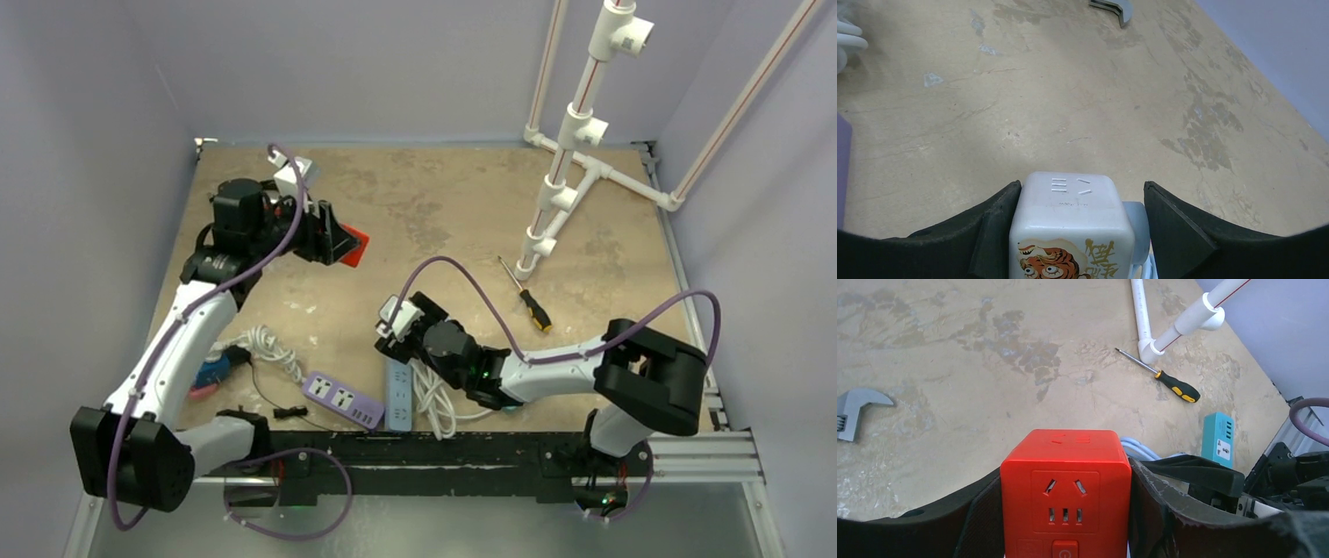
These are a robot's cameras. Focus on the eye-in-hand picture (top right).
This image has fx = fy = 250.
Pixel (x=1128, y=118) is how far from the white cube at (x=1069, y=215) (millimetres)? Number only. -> 225
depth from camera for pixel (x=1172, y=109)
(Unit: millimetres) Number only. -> 354
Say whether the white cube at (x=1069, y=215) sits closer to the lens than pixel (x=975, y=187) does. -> yes
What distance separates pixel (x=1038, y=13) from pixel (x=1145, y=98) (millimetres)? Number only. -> 184
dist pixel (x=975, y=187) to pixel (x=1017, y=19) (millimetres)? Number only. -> 219
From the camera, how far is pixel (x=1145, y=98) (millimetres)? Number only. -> 343
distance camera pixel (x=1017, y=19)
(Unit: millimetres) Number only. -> 318
